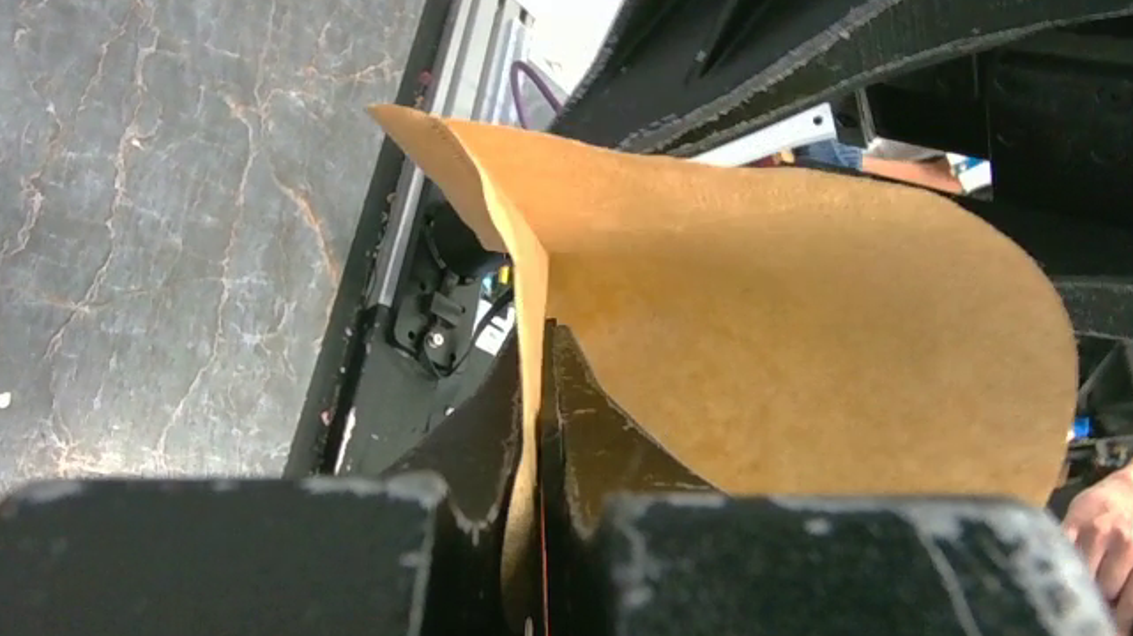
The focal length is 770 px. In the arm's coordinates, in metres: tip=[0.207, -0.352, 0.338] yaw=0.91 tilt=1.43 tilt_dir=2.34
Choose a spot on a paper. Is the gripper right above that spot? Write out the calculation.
Paper: at (821, 327)
Going straight down, the gripper lands at: (37, 514)
Gap right in the image ≈ 0.029 m
Gap up in the image ≈ -0.003 m
Image right, in the arm's axes = (cos(yaw), sin(yaw)) = (cos(0.91), sin(0.91)) = (0.614, 0.790)
Image up, in the arm's axes = (-sin(yaw), cos(yaw)) = (-0.790, 0.614)
Move = gap right * image right + gap up * image up = 0.029 * (0.614, 0.790) + (-0.003) * (-0.790, 0.614) = (0.020, 0.021) m
Target = tip + move = (0.207, -0.352) + (0.020, 0.021) = (0.227, -0.331) m
Length of the move = sqrt(0.020^2 + 0.021^2) = 0.029 m
Lined up (within 0.02 m)? 0.029 >= 0.02, so no
